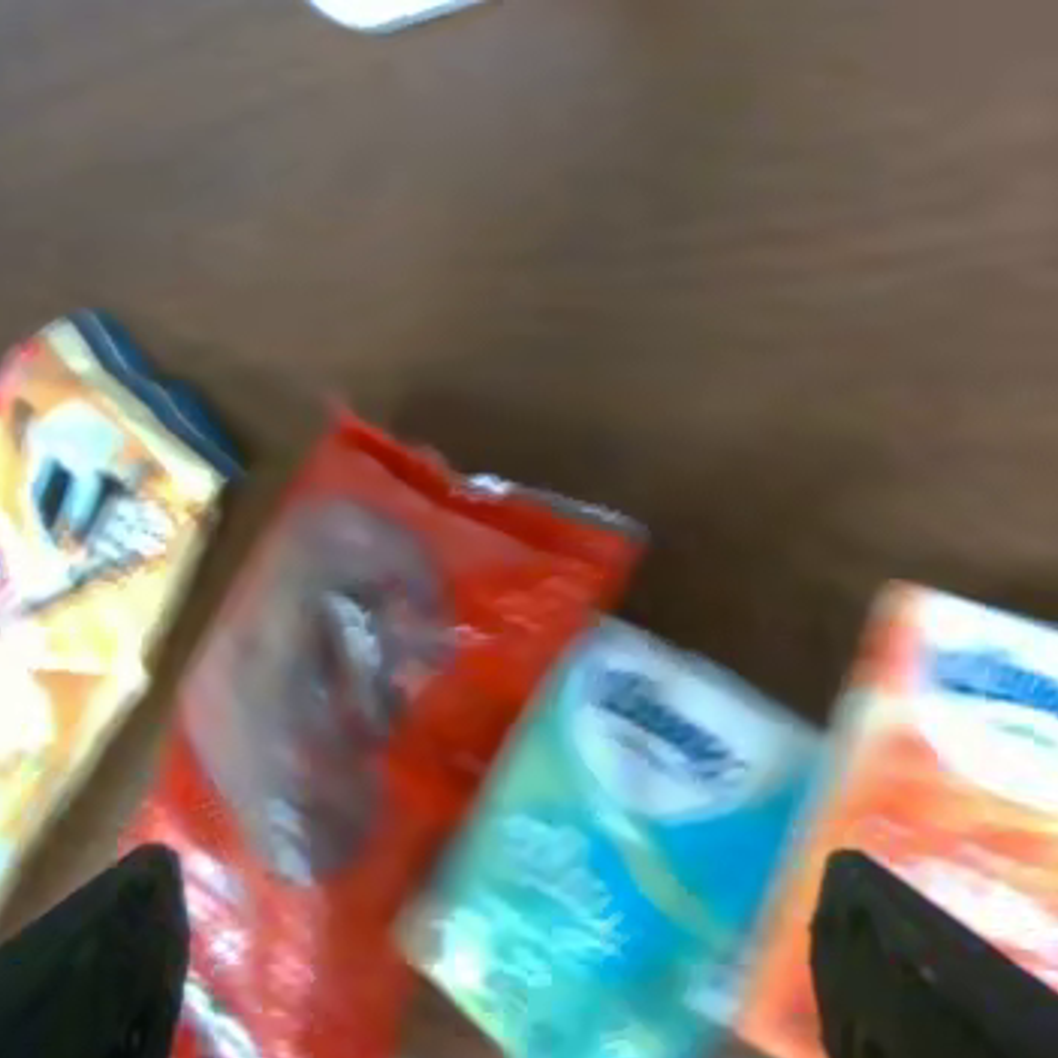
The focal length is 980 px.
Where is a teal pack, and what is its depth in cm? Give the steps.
Pixel: (610, 830)
Edges: (483, 791), (749, 944)
Apparent span = √((749 - 483)² + (944 - 791)²) = 307 px
Physical span ≈ 5.3 cm
Depth = focal length · physical span / apparent span = 980 · 5.3 / 307 = 16.9 cm
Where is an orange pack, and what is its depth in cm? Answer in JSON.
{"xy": [1047, 815], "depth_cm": 13.1}
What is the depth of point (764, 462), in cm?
20.1
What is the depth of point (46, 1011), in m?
0.067
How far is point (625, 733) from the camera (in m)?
0.167
